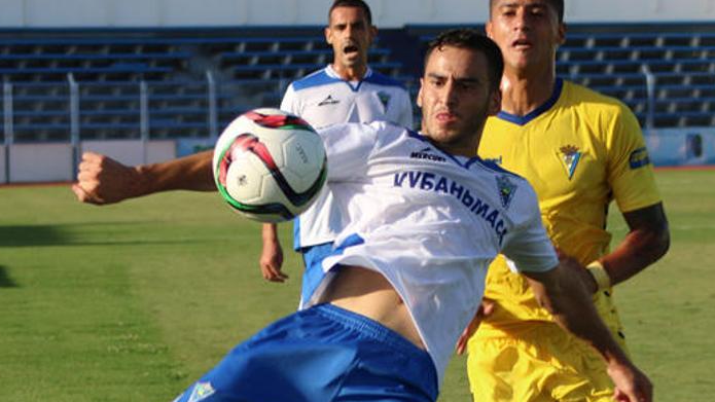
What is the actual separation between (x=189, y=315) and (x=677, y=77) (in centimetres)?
5261

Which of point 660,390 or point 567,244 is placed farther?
point 660,390

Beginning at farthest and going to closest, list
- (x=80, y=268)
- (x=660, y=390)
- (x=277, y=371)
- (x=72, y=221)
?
(x=72, y=221) > (x=80, y=268) > (x=660, y=390) > (x=277, y=371)

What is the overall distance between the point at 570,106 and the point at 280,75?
59.0 meters

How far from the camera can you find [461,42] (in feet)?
27.5

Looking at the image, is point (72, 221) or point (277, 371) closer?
point (277, 371)

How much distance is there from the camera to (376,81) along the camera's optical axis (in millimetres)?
16953

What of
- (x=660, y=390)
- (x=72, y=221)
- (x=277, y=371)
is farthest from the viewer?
(x=72, y=221)

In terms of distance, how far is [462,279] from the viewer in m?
7.96

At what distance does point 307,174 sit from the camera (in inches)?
301

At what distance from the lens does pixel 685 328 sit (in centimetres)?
2071

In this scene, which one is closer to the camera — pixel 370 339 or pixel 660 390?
pixel 370 339

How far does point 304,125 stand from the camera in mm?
7843

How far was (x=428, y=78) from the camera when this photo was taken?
834 cm

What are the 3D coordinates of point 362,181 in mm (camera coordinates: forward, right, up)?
(8127, 15, 58)

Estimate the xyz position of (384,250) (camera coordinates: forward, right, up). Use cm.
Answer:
(782, 8, -14)

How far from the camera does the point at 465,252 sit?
797 cm

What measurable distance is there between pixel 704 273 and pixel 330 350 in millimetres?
19585

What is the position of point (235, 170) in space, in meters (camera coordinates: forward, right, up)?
(7.65, -0.34, 0.09)

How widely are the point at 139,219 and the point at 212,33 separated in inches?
1226

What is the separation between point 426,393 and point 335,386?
37 cm

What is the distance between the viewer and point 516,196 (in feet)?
27.2

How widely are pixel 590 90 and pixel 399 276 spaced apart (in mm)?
2562
